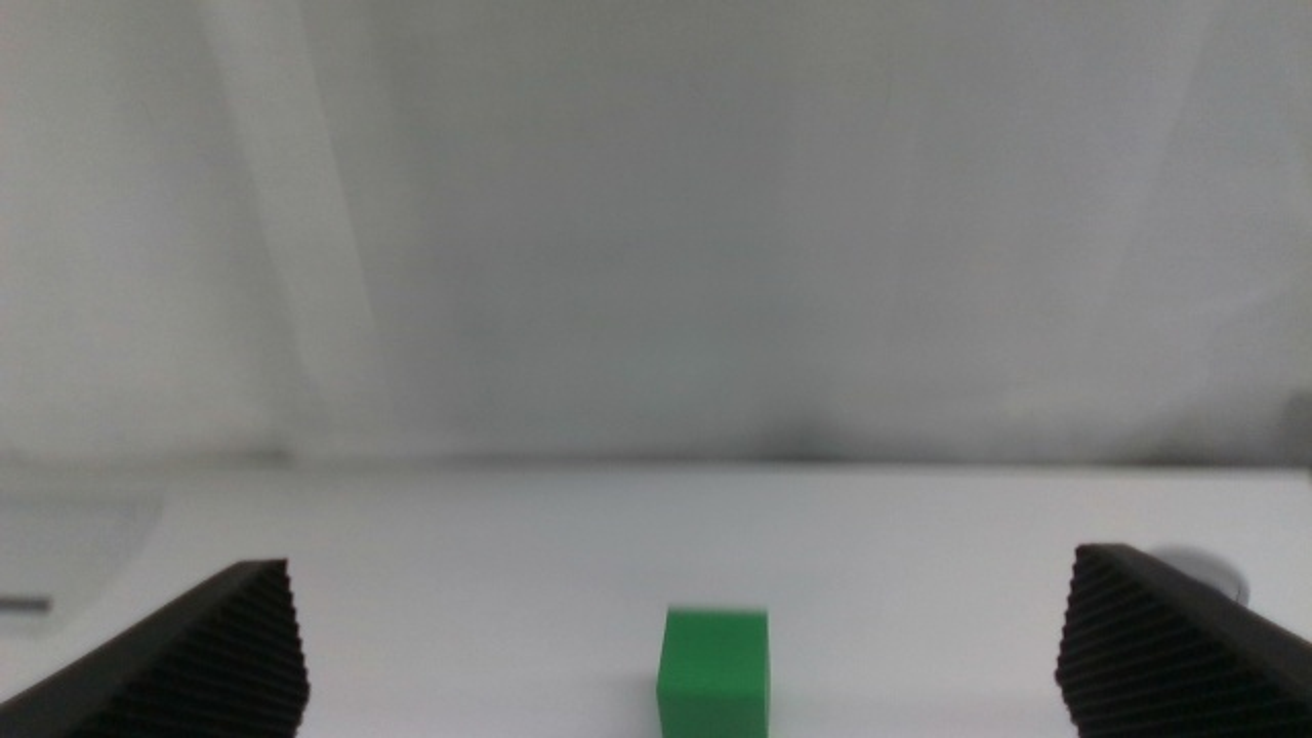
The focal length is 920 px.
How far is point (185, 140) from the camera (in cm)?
54.0
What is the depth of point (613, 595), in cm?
54.8
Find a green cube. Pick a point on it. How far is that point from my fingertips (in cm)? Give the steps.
Where the fingertips would meet: pixel (699, 623), depth: about 11.9 cm
Green cube: pixel (716, 667), depth: about 42.9 cm
Forward = object depth - fingertip depth = 42.9 - 11.9 = 31.0 cm
Right of the fingertips: about 2.7 cm
Down from the fingertips: about 10.4 cm
Total distance = sqrt(forward^2 + right^2 + down^2) = sqrt(31.0^2 + 2.7^2 + 10.4^2) = 32.8 cm
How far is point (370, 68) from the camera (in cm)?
50.8
